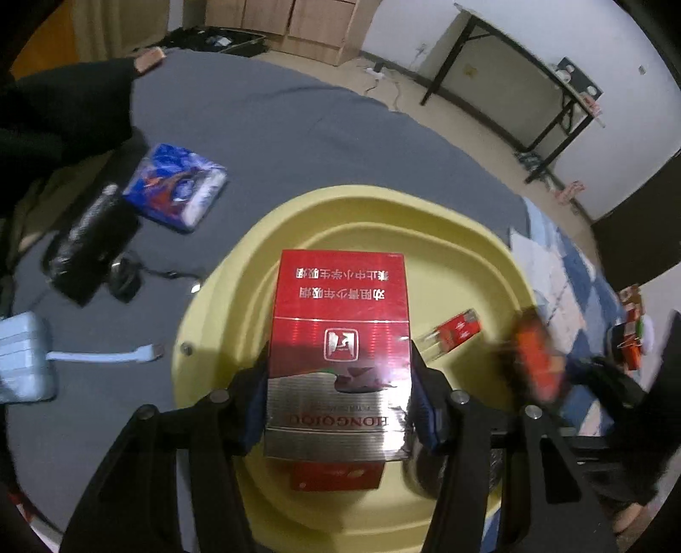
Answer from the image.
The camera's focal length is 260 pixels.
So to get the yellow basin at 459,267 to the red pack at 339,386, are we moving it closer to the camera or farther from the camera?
Closer.

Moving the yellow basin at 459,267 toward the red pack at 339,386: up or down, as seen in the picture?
Down.

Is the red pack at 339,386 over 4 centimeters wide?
Yes.

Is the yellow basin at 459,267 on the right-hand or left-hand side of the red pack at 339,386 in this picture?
Right.

